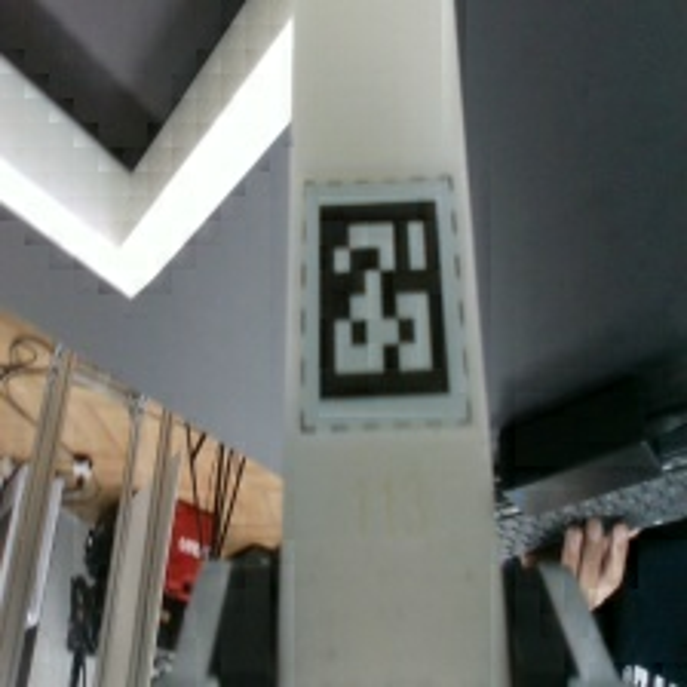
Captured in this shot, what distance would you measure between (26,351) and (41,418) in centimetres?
44.6

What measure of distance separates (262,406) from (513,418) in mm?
227

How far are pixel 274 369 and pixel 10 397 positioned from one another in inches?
108.71

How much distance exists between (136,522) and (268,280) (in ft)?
8.02

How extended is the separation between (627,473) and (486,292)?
17.7 cm

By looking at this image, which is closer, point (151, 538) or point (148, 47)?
point (148, 47)

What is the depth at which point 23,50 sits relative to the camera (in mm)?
232

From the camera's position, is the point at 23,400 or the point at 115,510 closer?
the point at 23,400

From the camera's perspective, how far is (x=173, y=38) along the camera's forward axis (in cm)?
22.6

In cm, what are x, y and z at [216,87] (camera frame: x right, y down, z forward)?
(-5.9, -6.3, 21.8)

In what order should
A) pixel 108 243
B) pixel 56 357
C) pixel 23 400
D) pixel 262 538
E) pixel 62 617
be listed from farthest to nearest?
pixel 262 538
pixel 62 617
pixel 23 400
pixel 56 357
pixel 108 243

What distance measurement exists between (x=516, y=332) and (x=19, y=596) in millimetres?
2027

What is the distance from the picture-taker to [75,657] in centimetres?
299.1

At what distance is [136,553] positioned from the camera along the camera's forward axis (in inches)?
95.79

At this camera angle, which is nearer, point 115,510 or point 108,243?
point 108,243

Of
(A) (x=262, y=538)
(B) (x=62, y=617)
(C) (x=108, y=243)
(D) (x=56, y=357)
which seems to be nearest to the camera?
(C) (x=108, y=243)

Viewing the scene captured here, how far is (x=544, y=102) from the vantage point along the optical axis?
24.0 centimetres

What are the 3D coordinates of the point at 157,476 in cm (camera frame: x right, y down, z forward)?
(-81.8, 33.5, 208.6)

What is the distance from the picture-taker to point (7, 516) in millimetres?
2935

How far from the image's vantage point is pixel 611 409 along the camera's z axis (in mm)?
392

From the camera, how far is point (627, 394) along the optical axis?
38.5cm

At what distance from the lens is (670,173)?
0.26 metres

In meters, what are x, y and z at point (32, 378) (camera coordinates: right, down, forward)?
(-1.586, 0.115, 2.437)
